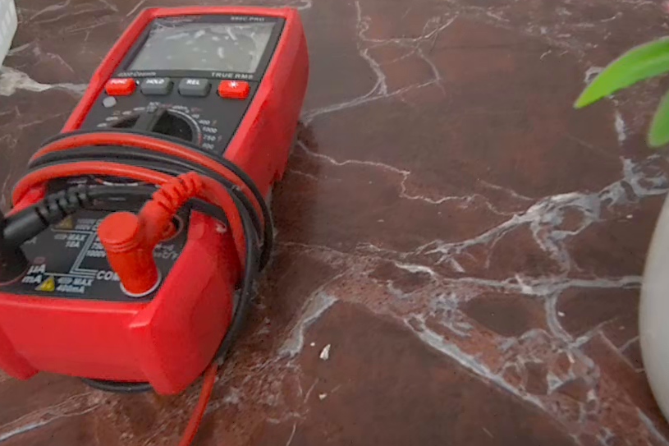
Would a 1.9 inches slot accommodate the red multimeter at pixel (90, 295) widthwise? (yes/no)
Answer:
No.
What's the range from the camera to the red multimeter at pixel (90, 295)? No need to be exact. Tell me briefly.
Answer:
Maybe 6 inches.
